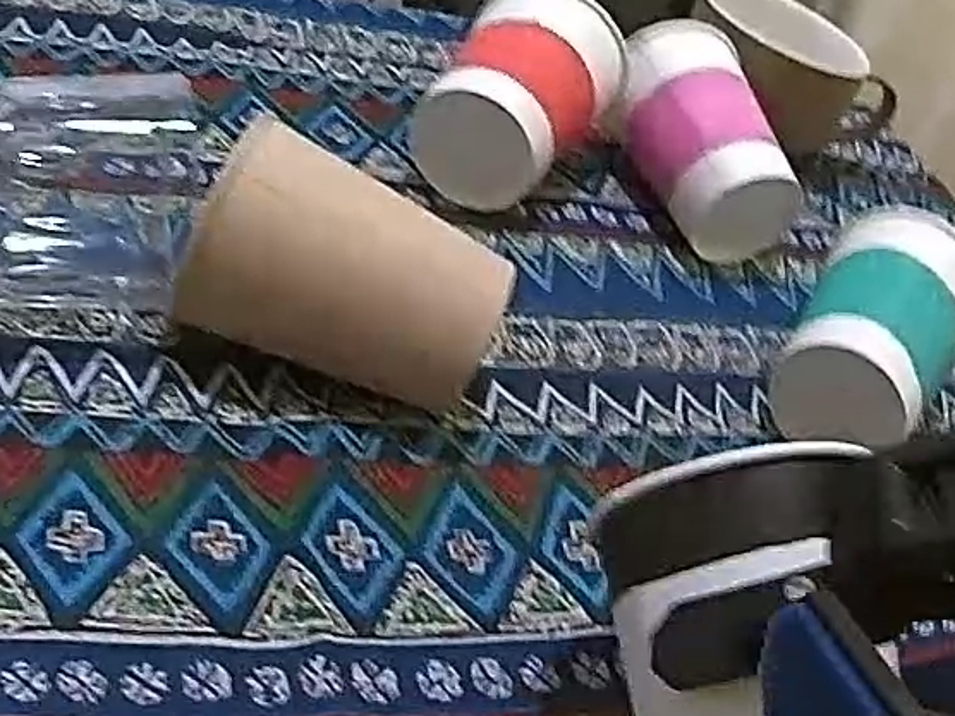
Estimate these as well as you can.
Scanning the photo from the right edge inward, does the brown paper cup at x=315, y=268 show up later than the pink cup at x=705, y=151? yes
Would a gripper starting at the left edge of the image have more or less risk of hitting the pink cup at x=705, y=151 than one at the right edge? less
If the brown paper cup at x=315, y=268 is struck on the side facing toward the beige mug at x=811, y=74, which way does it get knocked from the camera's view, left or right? left
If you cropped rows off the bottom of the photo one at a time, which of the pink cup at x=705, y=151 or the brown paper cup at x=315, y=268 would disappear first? the brown paper cup
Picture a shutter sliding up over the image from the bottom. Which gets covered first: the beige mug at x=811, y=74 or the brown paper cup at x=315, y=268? the brown paper cup
